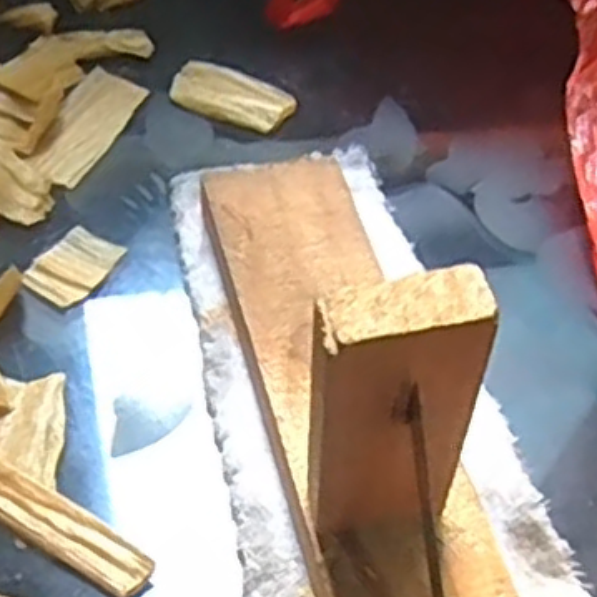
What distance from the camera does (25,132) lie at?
443 mm

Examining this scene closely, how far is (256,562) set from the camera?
0.315 meters

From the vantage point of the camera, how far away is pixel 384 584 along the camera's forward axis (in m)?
0.295

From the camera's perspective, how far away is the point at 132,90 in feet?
1.574

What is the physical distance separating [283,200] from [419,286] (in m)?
0.167

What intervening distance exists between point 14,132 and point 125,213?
6.8 cm

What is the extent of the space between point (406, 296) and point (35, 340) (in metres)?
0.191

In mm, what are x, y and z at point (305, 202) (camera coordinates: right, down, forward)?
(2, -38, 403)

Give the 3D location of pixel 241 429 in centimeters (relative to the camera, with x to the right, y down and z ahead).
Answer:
(-2.1, 4.8, 34.9)

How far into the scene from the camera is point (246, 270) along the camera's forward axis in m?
0.377

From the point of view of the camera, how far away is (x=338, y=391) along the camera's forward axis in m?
0.249

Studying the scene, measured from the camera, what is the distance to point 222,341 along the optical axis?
0.374 m

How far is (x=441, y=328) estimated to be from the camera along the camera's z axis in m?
0.234

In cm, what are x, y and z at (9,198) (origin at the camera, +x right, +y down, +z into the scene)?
(-12.3, -4.1, 41.6)

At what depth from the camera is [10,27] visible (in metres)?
0.500
